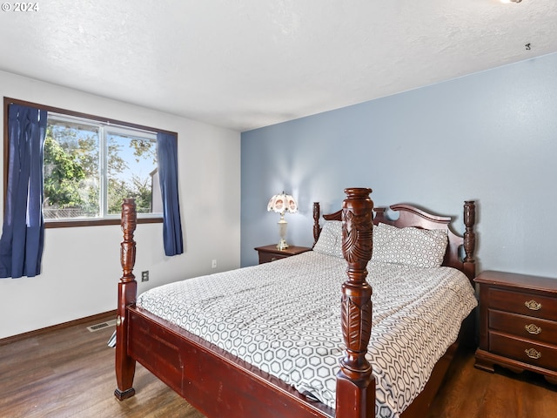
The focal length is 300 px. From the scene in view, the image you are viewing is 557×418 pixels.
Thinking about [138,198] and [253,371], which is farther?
[138,198]

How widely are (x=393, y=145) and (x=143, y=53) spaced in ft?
7.92

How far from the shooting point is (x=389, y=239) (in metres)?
2.76

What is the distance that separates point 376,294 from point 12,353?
284cm

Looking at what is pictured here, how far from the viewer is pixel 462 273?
8.03ft

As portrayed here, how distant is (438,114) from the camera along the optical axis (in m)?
2.80

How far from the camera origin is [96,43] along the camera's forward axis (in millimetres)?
2062

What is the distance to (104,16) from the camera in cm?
177

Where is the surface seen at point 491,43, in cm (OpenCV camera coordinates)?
(151, -117, 211)

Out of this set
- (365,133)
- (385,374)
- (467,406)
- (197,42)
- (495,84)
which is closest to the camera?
(385,374)

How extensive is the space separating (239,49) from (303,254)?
78.0 inches

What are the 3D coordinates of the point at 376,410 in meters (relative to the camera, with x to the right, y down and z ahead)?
(0.31, 0.63, 0.93)

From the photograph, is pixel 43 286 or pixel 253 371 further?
pixel 43 286

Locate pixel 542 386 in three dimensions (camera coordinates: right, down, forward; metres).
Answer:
(1.75, 1.17, 1.97)

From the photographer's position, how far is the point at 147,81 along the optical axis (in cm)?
270

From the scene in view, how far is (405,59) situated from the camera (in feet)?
7.64

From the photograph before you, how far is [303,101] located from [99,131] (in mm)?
2194

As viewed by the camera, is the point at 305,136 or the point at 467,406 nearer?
the point at 467,406

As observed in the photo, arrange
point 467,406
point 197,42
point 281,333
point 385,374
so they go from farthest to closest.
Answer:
point 197,42 > point 467,406 > point 281,333 > point 385,374

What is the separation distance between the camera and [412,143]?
9.69 feet

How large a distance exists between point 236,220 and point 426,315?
11.1 ft

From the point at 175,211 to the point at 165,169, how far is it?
51 centimetres

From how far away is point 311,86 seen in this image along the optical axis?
2848 millimetres
